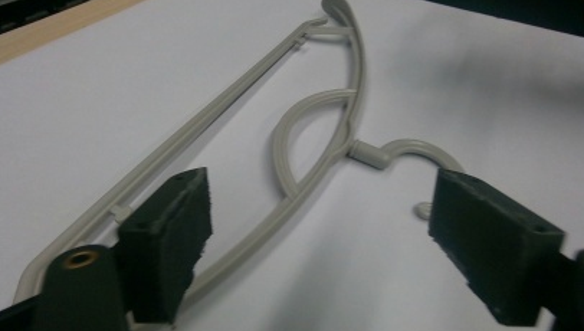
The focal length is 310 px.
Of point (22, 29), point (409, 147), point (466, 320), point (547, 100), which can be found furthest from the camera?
point (22, 29)

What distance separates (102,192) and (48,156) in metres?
0.054

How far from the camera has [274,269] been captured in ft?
0.554

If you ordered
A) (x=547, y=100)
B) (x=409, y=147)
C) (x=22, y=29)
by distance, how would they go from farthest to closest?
(x=22, y=29), (x=547, y=100), (x=409, y=147)

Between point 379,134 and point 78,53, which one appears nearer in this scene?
point 379,134

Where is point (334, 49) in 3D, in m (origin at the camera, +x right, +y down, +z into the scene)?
(0.044, -0.121, 0.325)

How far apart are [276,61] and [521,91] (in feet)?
0.775

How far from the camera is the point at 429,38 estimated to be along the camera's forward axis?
0.353m

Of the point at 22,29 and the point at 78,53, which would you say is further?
the point at 22,29

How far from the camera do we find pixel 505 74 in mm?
313

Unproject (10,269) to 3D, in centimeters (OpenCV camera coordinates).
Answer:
(-14.4, 5.3, 15.9)

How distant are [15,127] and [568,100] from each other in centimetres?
46.6

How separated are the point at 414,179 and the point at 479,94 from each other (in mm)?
138

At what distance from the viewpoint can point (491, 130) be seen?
0.841ft

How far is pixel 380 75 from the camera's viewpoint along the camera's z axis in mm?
298

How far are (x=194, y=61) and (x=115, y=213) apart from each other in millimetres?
171

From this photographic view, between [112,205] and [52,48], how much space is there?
20.6 cm

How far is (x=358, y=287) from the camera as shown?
166 millimetres

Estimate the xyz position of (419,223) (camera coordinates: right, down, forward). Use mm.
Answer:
(79, 36, 193)

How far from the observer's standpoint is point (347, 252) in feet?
0.584

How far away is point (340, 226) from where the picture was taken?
0.618 ft

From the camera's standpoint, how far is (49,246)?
16.7cm

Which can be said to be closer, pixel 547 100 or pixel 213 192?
pixel 213 192
